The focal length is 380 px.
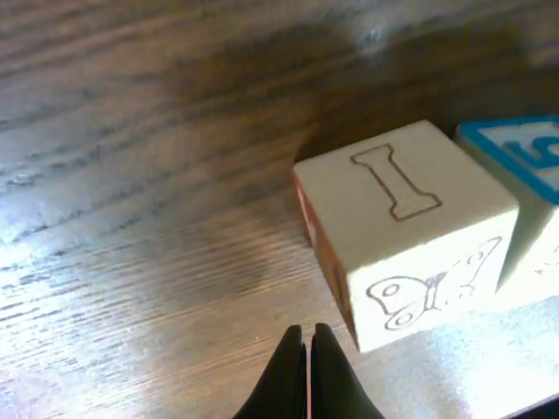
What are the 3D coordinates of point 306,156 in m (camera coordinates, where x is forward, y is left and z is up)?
(0.077, -0.006, 0.011)

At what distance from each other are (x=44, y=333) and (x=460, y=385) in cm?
20.5

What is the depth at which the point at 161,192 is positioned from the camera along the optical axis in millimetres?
75

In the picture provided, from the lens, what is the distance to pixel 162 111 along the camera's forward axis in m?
0.065

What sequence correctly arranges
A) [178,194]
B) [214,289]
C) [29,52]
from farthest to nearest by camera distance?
1. [214,289]
2. [178,194]
3. [29,52]

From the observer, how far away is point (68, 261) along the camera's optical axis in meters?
0.080

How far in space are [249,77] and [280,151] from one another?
0.016 metres

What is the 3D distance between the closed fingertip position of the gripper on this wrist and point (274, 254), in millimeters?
24

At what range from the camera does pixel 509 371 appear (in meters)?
0.214

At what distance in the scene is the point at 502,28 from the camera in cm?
6.9

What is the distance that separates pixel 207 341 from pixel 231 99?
73 mm

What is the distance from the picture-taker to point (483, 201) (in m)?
0.059

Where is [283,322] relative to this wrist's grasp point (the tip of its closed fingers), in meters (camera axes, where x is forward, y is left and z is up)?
(0.020, 0.006, 0.000)

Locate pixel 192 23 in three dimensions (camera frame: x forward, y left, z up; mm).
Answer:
(57, 13, 27)

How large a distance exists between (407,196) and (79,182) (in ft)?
0.188

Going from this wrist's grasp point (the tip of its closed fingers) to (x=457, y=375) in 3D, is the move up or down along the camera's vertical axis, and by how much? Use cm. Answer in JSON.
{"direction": "down", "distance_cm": 5.4}

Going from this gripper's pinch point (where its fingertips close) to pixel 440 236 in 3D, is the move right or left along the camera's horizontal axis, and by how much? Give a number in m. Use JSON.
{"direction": "right", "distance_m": 0.018}

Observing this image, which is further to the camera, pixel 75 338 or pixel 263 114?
pixel 75 338

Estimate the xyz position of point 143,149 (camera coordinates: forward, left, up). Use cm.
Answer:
(6.8, 2.3, 1.0)

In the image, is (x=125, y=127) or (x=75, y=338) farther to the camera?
(x=75, y=338)

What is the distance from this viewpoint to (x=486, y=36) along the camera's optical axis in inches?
2.73

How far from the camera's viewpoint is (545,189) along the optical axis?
6.3 cm

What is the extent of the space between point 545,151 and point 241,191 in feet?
0.204

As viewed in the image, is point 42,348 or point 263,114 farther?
point 42,348

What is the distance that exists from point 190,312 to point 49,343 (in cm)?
3.3

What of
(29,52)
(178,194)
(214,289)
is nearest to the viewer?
(29,52)

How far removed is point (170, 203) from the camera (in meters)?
0.077
